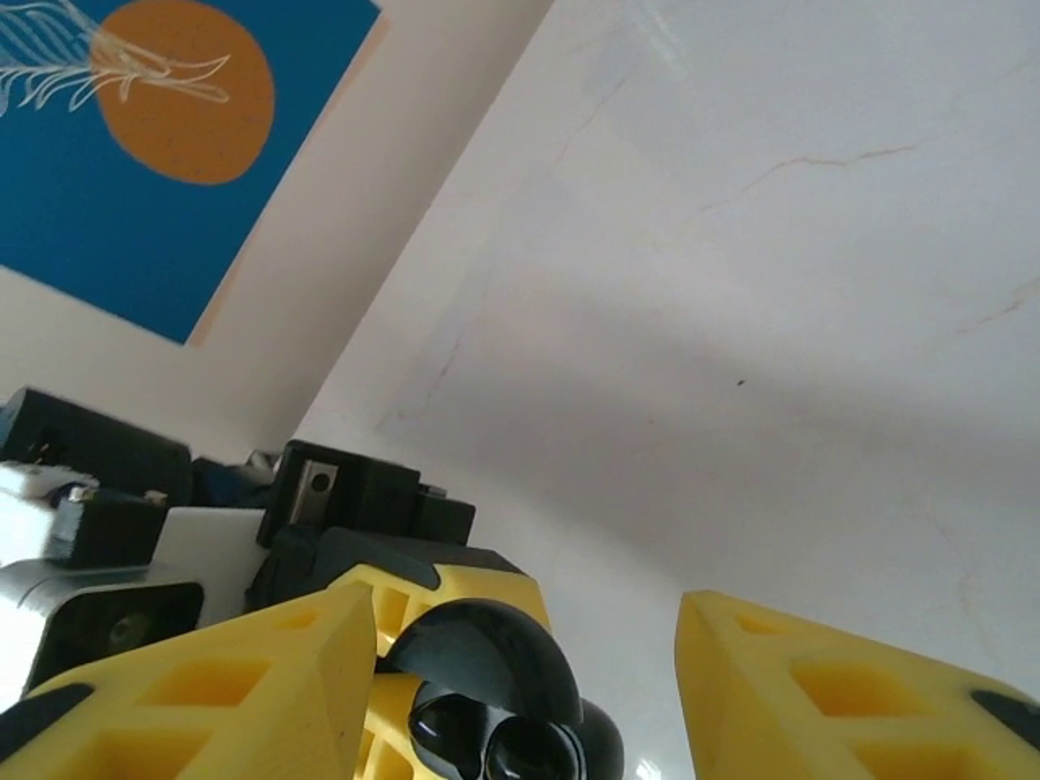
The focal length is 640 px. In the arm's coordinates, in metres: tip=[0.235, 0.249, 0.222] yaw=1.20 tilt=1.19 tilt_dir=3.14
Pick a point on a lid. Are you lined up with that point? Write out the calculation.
Lid: pixel (480, 647)
Spot straight below the gripper: (917, 731)
Error right in the picture ≈ -0.029 m
Error up in the picture ≈ 0.002 m
Picture right, in the arm's axes = (cos(yaw), sin(yaw)) = (cos(1.20), sin(1.20)) = (0.362, 0.932)
Picture up, in the arm's axes = (-sin(yaw), cos(yaw)) = (-0.932, 0.362)
Move = error right × picture right + error up × picture up = -0.029 × (0.362, 0.932) + 0.002 × (-0.932, 0.362) = (-0.012, -0.026) m
Target = tip + move = (0.235, 0.249) + (-0.012, -0.026) = (0.223, 0.223) m
Distance to move = √((-0.012)² + (-0.026)²) = 0.029 m
Lined up (within 0.02 m)? 0.029 ≥ 0.02, so no
